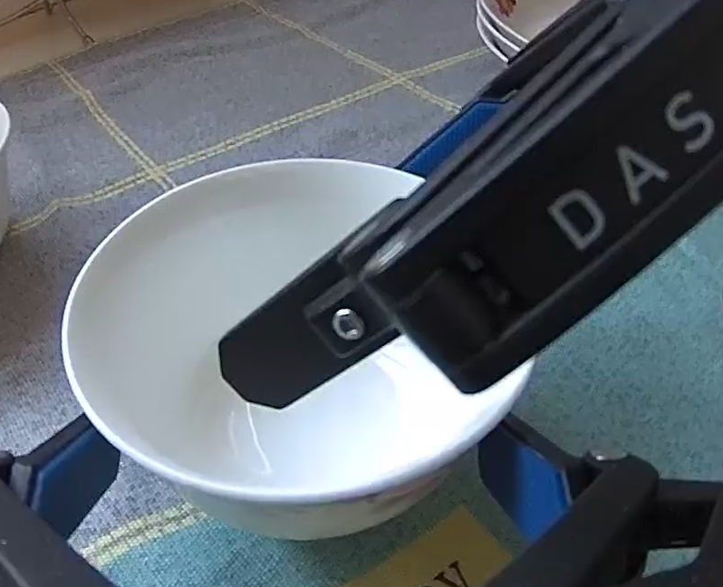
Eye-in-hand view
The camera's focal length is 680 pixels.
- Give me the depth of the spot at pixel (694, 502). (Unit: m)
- about 0.090m
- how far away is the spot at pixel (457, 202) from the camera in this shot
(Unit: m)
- about 0.072m
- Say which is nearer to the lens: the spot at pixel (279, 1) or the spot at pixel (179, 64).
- the spot at pixel (179, 64)
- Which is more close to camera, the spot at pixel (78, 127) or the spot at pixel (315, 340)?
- the spot at pixel (315, 340)
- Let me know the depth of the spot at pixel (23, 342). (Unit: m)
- about 0.217m
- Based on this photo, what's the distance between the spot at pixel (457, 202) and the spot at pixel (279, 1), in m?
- about 0.429m
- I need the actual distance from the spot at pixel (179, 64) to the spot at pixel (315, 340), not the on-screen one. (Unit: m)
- about 0.317m
